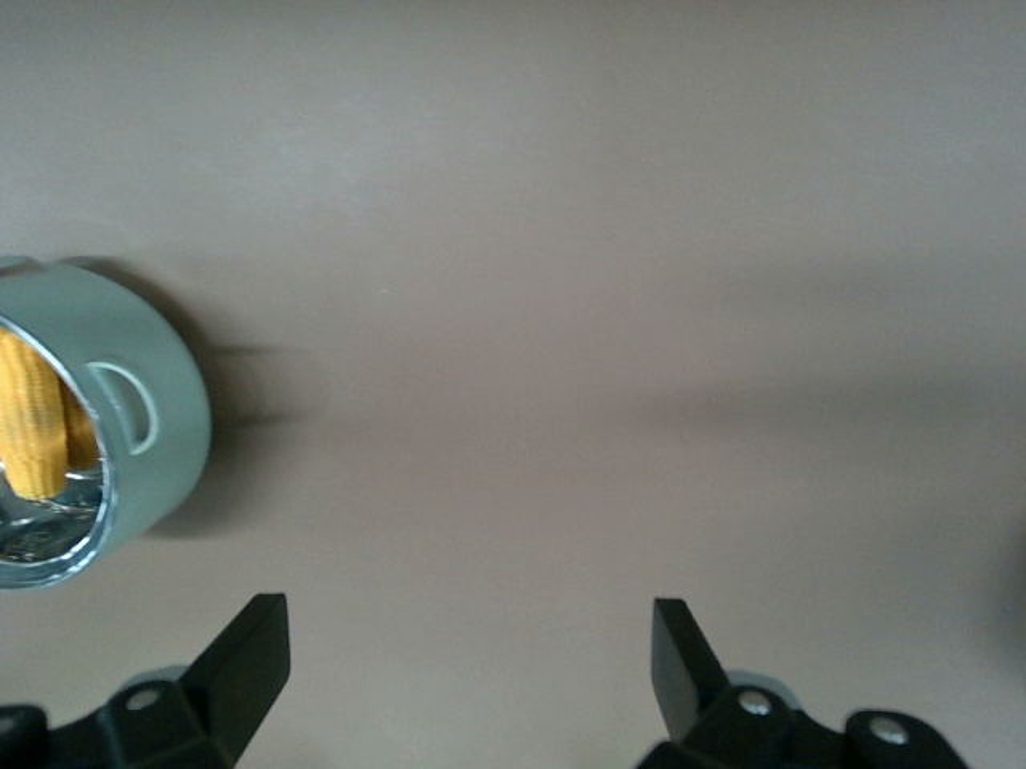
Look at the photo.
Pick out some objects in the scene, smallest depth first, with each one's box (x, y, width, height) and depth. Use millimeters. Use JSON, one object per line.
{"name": "light green pot", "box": [0, 258, 210, 332], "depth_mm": 458}
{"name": "yellow corn cob", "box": [0, 330, 67, 170], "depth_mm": 496}
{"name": "yellow corn cob", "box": [59, 381, 40, 88], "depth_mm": 526}

